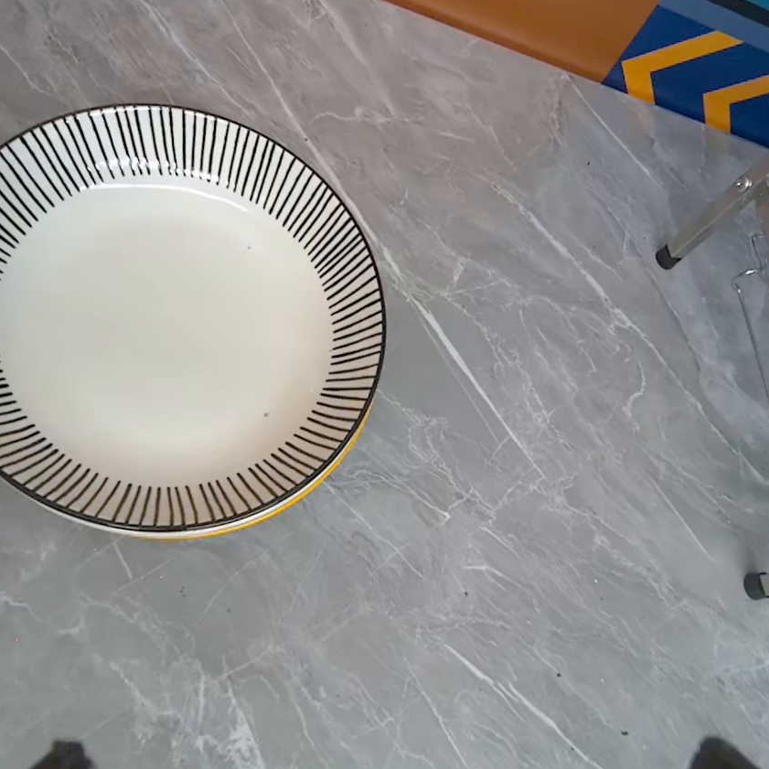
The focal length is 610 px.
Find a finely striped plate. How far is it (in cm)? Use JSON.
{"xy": [151, 301], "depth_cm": 33.1}
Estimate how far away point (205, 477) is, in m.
0.290
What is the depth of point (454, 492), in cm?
36.0
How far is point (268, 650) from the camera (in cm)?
30.5
